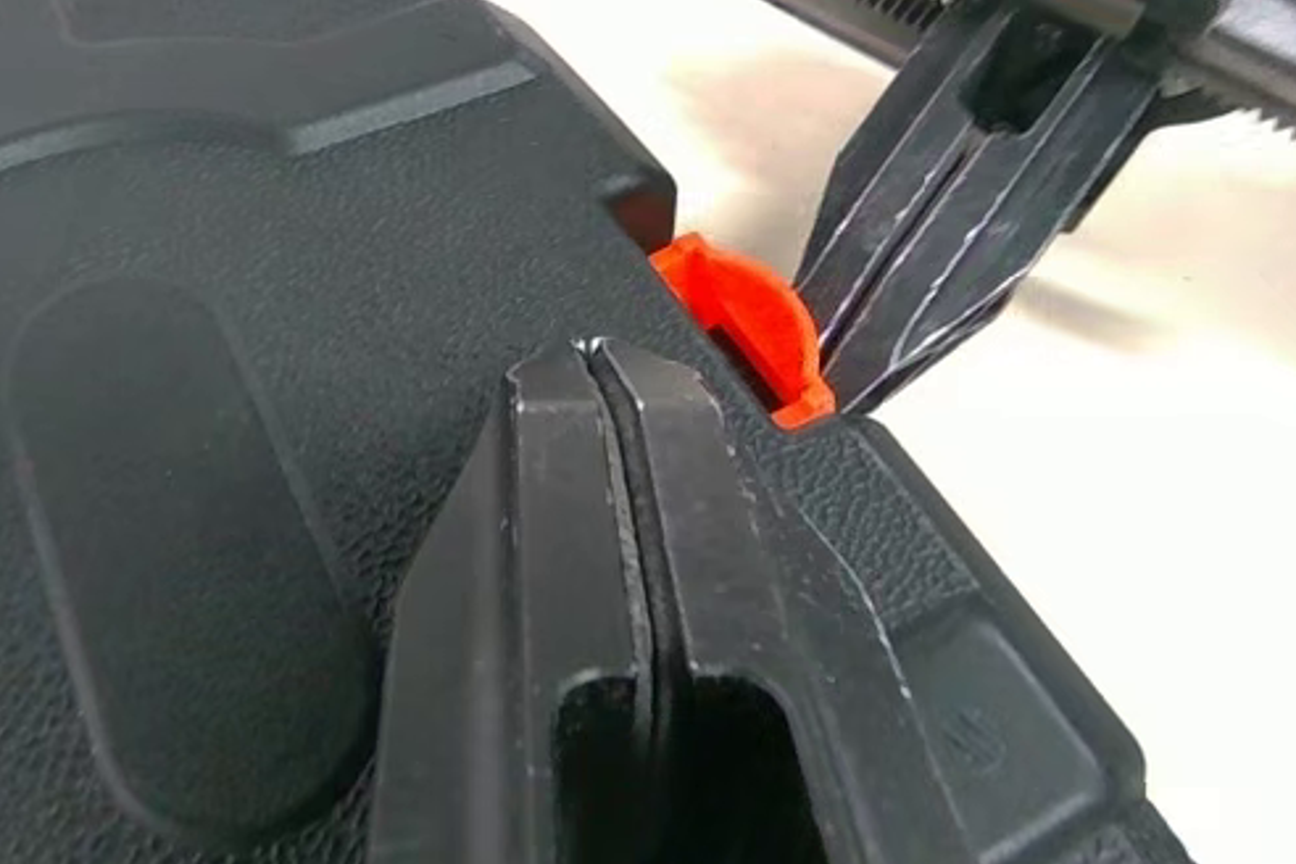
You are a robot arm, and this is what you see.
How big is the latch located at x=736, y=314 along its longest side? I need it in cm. 2.7 cm
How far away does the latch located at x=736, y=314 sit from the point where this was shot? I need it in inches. 4.6 in
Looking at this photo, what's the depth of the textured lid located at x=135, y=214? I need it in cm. 11.8 cm
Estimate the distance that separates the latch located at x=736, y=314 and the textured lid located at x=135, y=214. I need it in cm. 6.9 cm
